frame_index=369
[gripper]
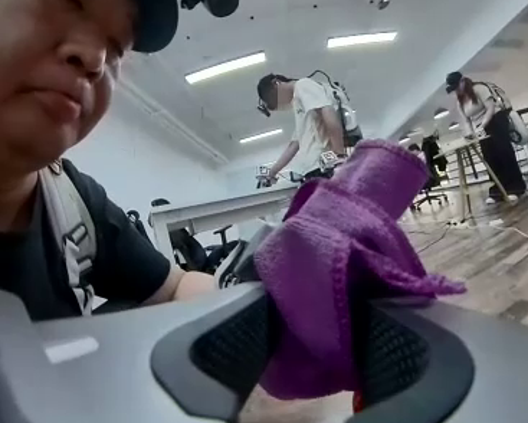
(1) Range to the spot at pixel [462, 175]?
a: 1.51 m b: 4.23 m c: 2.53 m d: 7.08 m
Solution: a
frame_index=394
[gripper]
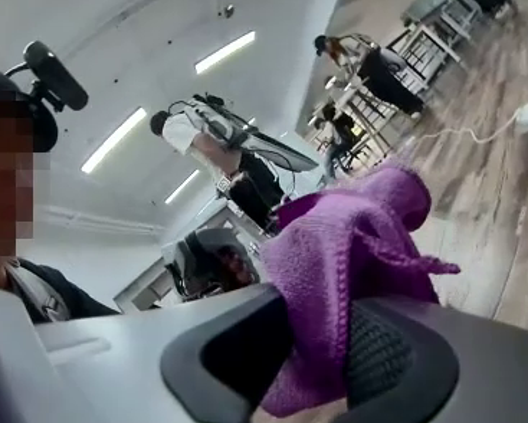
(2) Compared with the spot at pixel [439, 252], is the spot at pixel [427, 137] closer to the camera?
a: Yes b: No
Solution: b
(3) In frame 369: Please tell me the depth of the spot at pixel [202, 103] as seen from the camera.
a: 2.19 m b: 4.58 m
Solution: b
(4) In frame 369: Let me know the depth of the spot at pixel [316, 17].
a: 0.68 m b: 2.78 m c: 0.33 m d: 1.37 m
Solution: b
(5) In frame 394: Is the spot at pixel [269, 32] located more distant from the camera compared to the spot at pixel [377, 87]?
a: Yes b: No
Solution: a
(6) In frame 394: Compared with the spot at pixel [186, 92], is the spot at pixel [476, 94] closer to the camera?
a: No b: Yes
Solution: b
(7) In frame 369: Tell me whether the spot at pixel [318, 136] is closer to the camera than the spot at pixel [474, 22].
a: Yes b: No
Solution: a
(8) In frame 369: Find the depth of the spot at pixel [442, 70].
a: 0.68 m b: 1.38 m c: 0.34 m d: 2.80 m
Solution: d
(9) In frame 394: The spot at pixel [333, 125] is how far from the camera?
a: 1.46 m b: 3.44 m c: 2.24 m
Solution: b
